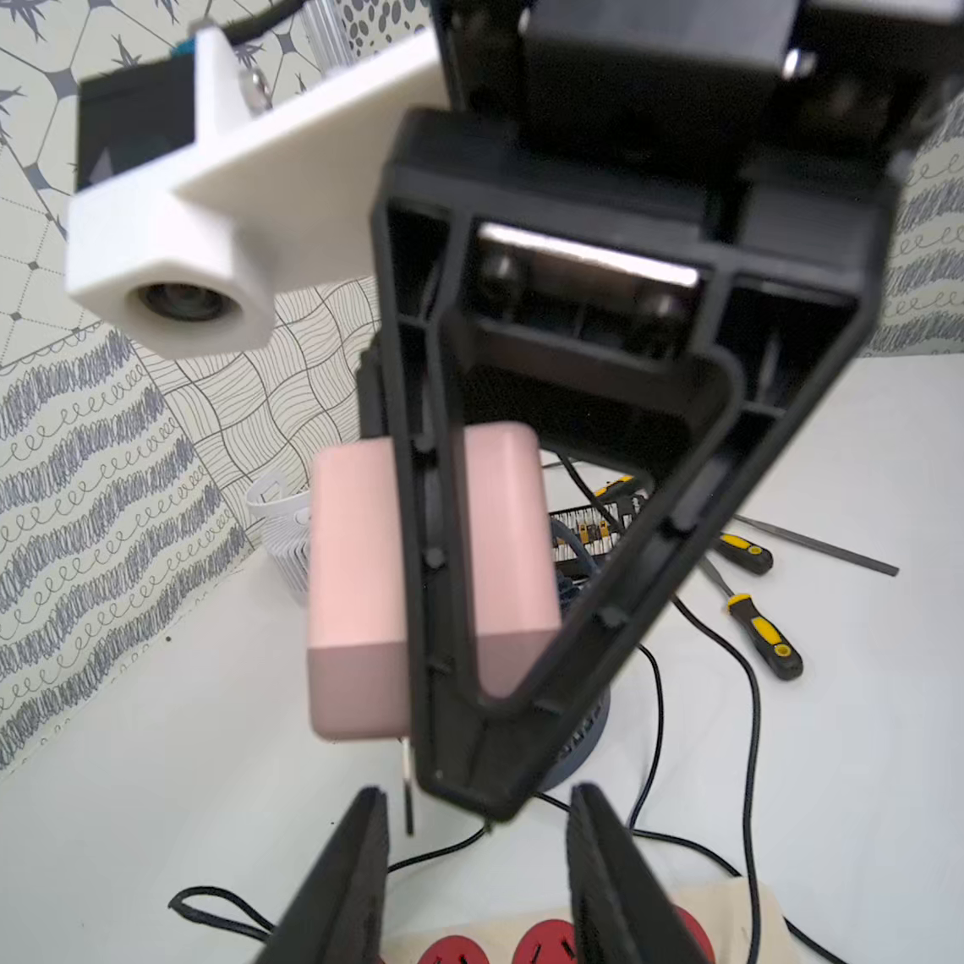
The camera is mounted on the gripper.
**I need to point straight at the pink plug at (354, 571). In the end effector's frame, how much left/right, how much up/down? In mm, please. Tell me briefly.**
You'd move 21 mm left and 35 mm up.

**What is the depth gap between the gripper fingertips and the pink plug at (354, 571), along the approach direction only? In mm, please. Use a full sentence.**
The gripper's remaining advance to be level with the pink plug at (354, 571) is 17 mm.

